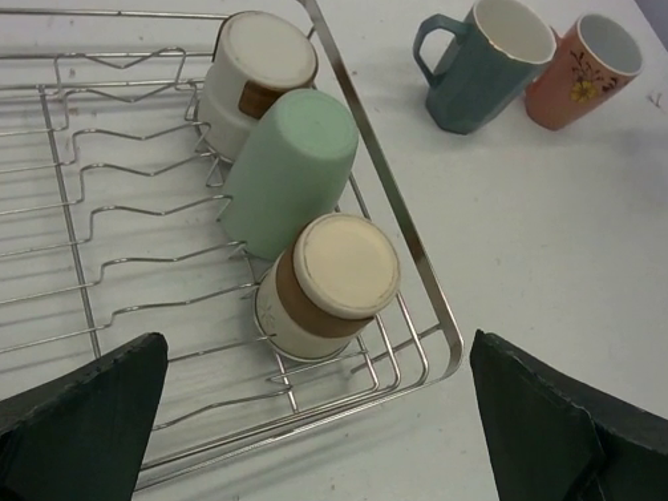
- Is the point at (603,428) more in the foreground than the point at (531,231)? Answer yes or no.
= Yes.
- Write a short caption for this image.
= Cups on and beside a wire rack
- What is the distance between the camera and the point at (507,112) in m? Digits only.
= 0.574
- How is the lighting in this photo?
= The lighting is soft and fairly dim, with the top right corner darker than the rest.
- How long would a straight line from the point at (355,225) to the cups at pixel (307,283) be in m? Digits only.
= 0.048
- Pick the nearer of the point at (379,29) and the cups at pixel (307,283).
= cups at pixel (307,283)
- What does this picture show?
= A black two-fingered gripper is over a wire dish rack holding three upside-down cups, with two more mugs standing on the white surface beside it.
